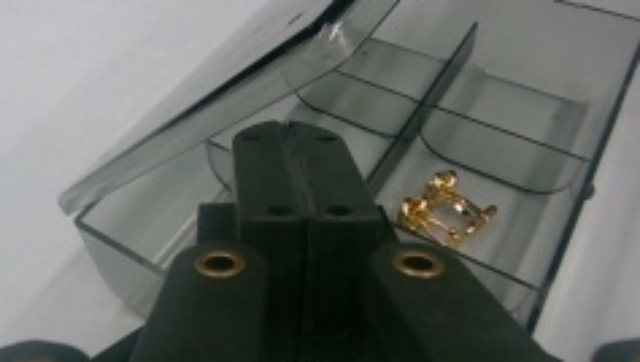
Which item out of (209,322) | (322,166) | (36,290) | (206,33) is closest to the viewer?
(209,322)

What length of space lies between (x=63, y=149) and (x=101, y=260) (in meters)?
0.09

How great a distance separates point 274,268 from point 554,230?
0.17m

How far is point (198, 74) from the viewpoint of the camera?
0.28 m

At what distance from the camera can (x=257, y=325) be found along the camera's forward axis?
0.07m

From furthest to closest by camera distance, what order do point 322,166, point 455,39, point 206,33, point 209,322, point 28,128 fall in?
point 206,33, point 455,39, point 28,128, point 322,166, point 209,322

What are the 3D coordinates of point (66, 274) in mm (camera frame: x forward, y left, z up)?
(203, 93, -34)

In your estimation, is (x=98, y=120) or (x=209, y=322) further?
(x=98, y=120)

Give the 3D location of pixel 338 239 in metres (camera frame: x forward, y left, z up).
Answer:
(0.082, -0.002, -0.008)

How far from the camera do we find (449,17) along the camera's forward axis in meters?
0.27

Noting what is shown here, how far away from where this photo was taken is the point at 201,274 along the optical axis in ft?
0.24

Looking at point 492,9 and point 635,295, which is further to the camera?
point 492,9

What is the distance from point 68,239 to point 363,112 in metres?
0.13

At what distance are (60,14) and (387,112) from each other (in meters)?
0.20

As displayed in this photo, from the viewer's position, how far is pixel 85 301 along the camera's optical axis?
197 millimetres

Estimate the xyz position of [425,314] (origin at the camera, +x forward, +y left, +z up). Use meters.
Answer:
(0.068, -0.012, -0.015)

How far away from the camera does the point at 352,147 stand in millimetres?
246

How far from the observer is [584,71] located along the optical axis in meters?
0.26

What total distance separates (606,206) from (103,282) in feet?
0.62

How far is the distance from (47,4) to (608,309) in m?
0.31

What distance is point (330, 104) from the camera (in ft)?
0.85

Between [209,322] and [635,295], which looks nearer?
[209,322]

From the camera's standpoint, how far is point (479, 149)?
233 mm
